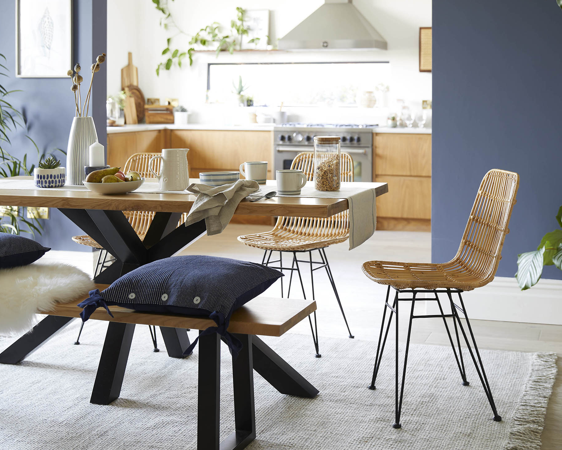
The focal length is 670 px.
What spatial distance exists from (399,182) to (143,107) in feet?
9.17

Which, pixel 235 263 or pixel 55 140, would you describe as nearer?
pixel 235 263

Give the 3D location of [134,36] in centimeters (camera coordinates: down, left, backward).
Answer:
(-194, 151, -692)

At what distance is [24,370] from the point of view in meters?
2.77

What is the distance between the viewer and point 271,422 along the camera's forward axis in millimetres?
2308

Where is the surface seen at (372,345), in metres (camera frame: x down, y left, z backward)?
(0.55, -0.42, -3.09)

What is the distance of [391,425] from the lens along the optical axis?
226 cm

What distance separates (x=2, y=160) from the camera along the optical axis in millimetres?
4301

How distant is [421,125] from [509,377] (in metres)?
3.96

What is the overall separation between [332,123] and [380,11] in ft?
3.72

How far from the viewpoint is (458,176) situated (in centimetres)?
352

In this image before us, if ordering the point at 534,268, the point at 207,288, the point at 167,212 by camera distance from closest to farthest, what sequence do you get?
1. the point at 207,288
2. the point at 167,212
3. the point at 534,268

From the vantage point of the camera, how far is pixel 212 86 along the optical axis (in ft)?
22.9

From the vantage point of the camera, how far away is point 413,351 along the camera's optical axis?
3013mm

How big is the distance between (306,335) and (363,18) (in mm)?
3988

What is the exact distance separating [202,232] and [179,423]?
2.16 ft

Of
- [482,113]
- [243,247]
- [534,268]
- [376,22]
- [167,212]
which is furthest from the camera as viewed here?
[376,22]

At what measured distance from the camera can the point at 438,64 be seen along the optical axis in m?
3.49

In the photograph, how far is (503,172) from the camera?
250 centimetres

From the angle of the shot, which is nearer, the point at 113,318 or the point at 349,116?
the point at 113,318

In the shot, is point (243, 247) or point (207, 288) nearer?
point (207, 288)

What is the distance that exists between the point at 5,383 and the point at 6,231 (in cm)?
181

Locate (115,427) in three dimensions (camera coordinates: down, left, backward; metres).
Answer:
(0.68, 0.56, -2.25)
